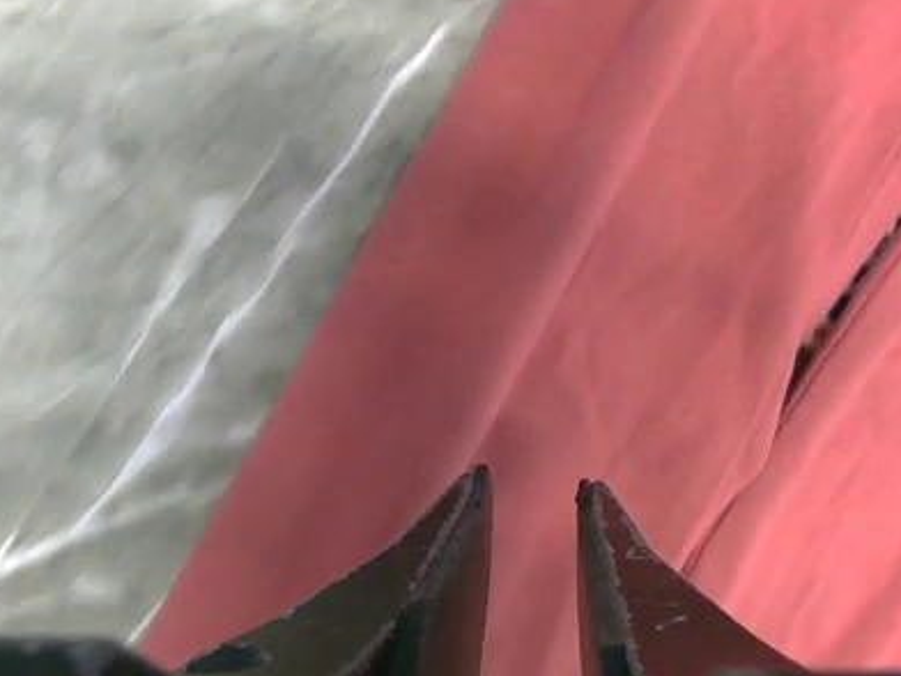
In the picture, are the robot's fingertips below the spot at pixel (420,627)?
No.
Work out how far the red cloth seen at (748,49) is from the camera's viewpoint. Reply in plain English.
The range from the camera to the red cloth seen at (748,49) is 18.3 centimeters.
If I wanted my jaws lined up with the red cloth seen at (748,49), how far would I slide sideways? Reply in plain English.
The left/right gap between the gripper fingers and the red cloth seen at (748,49) measures 4.1 centimeters to the right.
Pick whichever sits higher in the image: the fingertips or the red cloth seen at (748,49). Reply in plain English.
The red cloth seen at (748,49) is higher in the image.
